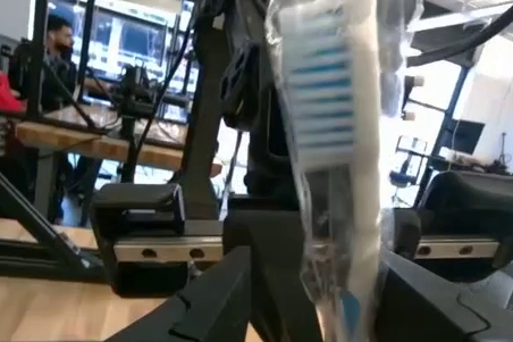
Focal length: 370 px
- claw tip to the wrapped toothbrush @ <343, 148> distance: 4 cm
